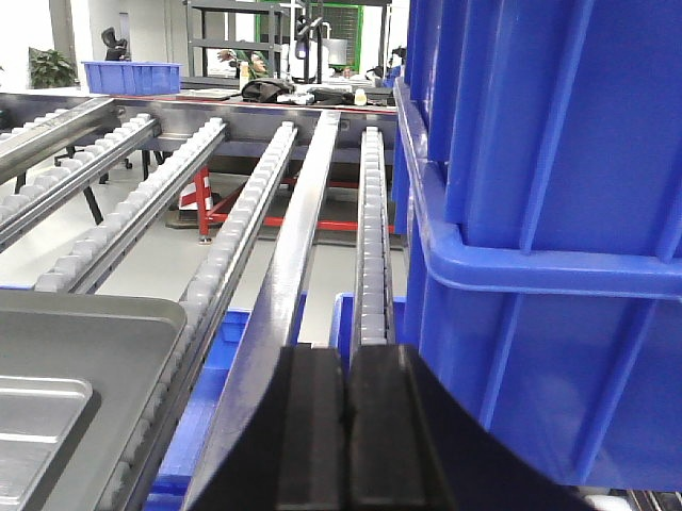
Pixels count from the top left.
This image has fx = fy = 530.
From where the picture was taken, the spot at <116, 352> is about 400 millimeters away.
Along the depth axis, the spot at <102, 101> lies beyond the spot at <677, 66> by 853 millimeters.
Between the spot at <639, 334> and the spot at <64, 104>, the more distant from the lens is the spot at <64, 104>.
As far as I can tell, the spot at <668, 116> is 235 millimeters from the camera.
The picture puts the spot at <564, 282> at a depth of 241 millimeters.
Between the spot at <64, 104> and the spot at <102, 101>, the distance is 80 millimeters.
